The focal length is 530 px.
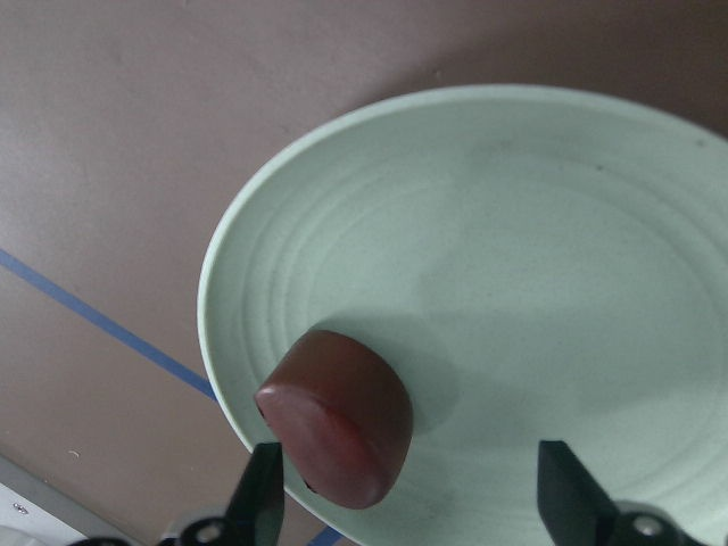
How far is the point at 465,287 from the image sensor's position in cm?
16.8

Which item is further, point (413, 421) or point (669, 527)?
point (413, 421)

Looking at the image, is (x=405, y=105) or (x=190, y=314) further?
(x=190, y=314)

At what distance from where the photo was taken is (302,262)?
0.18m

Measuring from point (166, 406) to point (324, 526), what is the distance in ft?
0.33

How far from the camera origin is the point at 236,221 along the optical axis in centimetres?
15.6

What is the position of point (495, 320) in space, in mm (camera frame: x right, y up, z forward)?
(41, -16, 171)

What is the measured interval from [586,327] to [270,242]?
103 millimetres

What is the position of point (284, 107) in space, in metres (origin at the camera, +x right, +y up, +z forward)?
(-0.025, 0.050, 0.159)

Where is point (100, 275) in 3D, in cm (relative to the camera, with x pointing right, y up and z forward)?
(-11.4, -0.2, 22.4)

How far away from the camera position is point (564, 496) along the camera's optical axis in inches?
5.10

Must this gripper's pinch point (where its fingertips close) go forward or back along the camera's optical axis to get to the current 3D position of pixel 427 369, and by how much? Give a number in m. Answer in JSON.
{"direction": "forward", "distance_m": 0.030}

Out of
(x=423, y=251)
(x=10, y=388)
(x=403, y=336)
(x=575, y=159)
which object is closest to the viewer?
(x=575, y=159)

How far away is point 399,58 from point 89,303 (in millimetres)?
178

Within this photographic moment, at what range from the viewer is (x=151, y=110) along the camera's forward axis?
0.17m

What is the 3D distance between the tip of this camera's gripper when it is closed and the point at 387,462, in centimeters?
1.5

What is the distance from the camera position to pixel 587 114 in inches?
4.51

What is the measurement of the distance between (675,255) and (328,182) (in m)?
0.10

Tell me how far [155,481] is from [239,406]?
141mm

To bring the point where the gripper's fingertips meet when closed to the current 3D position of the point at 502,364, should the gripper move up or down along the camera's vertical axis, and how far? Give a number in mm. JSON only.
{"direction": "up", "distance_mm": 27}

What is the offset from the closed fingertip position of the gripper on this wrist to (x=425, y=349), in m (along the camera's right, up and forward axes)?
(0.008, 0.031, 0.026)

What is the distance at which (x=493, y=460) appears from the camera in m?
0.21

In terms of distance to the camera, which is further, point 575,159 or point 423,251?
point 423,251

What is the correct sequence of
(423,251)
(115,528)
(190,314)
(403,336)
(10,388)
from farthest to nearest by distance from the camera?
1. (115,528)
2. (10,388)
3. (190,314)
4. (403,336)
5. (423,251)

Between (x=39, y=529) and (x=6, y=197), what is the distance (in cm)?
26.7

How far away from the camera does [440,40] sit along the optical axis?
5.36 inches

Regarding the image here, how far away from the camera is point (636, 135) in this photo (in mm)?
117
